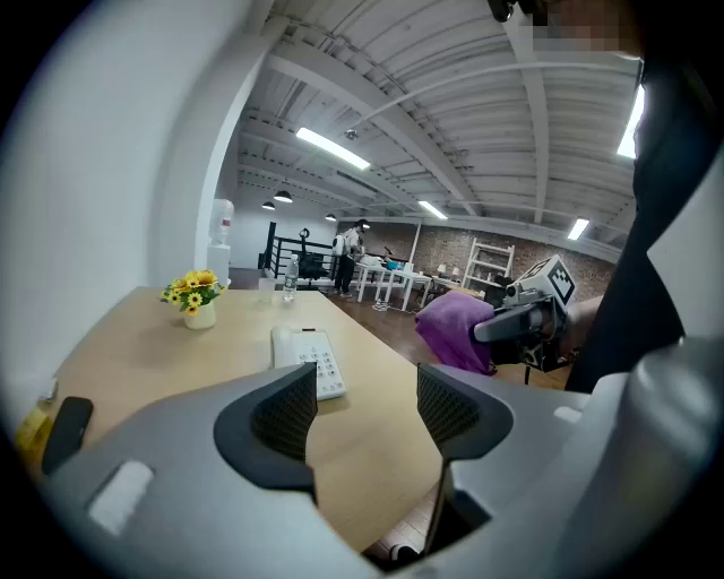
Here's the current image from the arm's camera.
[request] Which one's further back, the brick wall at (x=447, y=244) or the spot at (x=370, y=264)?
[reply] The brick wall at (x=447, y=244).
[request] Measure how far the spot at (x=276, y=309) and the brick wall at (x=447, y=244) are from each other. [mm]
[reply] 5093 mm.
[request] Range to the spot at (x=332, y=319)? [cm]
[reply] 74.4 cm.
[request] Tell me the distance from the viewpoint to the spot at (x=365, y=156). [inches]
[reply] 119.9 in.
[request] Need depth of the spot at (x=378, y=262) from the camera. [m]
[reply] 3.788 m.
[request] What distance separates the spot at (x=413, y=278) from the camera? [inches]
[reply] 131.9 in.
